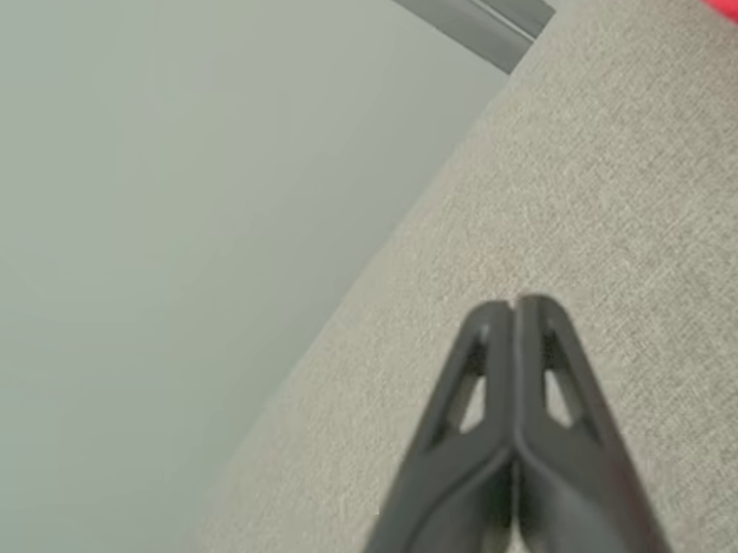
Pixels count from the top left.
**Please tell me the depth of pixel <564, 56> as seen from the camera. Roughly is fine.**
0.37 m.

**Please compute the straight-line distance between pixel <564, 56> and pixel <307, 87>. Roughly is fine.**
0.43 m.

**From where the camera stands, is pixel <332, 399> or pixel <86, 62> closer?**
Pixel <332, 399>.

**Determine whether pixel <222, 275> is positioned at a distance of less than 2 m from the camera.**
Yes.

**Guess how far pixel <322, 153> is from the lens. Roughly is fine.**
0.80 m.

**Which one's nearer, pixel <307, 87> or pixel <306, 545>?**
Pixel <306, 545>.

